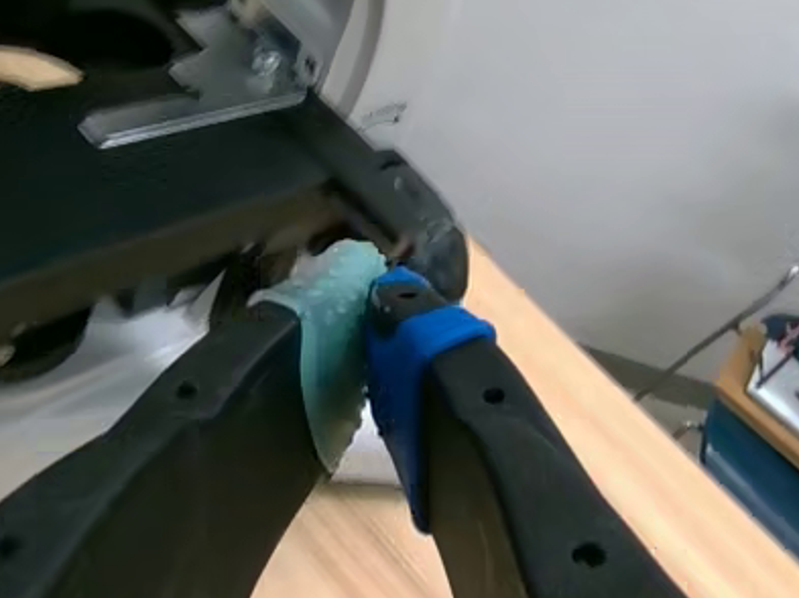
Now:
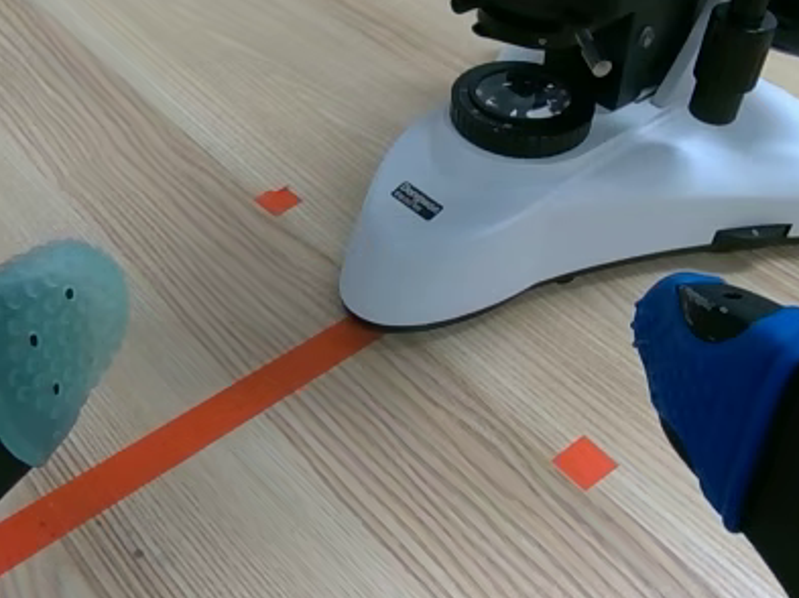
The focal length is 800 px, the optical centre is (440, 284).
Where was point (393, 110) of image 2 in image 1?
out of view
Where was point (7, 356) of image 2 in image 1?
on the gripper
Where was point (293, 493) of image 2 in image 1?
out of view
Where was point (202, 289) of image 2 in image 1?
out of view
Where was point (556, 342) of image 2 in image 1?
out of view
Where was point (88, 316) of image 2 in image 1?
moved
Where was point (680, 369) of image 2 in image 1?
on the gripper
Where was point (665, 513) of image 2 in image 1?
out of view
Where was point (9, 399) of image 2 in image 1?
on the gripper
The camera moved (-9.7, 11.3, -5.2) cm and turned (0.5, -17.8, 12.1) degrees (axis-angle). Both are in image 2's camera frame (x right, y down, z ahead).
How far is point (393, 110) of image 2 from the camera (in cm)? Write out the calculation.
In image 1: out of view, so can't triangulate
Depth ≈ 49.5 cm
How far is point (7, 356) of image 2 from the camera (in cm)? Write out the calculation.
In image 1: it moves with the camera, so can't triangulate
Depth ≈ 10.1 cm
